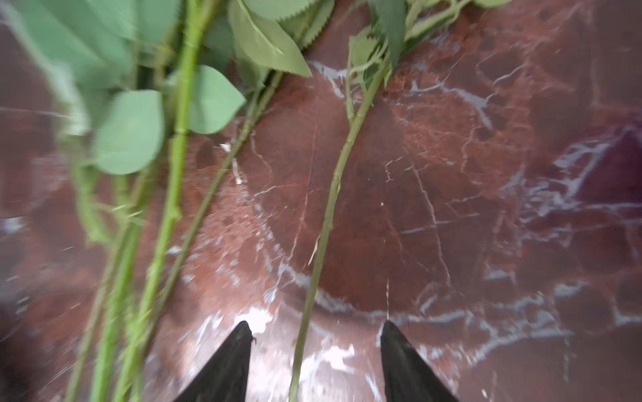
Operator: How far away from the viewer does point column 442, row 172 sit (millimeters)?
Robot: 132
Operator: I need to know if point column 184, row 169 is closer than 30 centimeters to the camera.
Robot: yes
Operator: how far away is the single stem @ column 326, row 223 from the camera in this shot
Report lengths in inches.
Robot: 5.3
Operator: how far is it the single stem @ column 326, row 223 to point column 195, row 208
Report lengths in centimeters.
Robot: 8.2
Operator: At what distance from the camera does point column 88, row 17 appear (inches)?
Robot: 3.9
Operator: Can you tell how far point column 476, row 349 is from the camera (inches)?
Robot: 4.8
